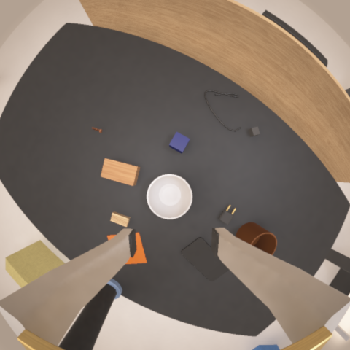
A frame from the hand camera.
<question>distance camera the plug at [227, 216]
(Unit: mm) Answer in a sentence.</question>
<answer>From the lens, the plug at [227, 216] is about 404 mm away.</answer>
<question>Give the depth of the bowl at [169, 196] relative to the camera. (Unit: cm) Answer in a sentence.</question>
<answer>The bowl at [169, 196] lies at roughly 41 cm from the camera.</answer>
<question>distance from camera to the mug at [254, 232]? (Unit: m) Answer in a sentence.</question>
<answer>The distance between the lens and the mug at [254, 232] is 0.35 m.</answer>
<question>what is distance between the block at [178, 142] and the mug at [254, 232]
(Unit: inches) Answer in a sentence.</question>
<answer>The mug at [254, 232] lies at a distance from the block at [178, 142] of about 11 in.</answer>
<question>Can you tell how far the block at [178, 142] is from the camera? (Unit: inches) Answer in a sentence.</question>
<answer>The block at [178, 142] appears at a camera distance of 15 in.</answer>
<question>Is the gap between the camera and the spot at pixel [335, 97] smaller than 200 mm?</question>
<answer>Nope</answer>
